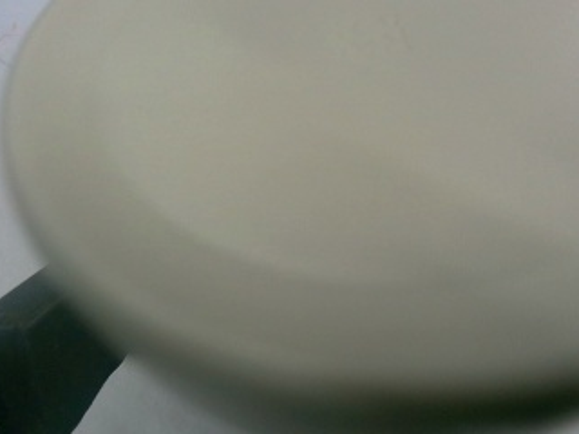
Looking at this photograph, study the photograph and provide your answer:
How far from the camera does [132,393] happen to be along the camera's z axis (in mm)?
108

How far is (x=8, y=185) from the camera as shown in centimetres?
18.2

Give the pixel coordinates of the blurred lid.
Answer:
(353, 198)

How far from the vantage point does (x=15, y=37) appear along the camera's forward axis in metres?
0.251

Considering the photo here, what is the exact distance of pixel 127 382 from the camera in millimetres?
109

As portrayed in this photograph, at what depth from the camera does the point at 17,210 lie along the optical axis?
0.568 feet

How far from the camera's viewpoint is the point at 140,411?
115mm

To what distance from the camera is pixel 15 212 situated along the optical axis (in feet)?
0.567

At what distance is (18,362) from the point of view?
5.5cm
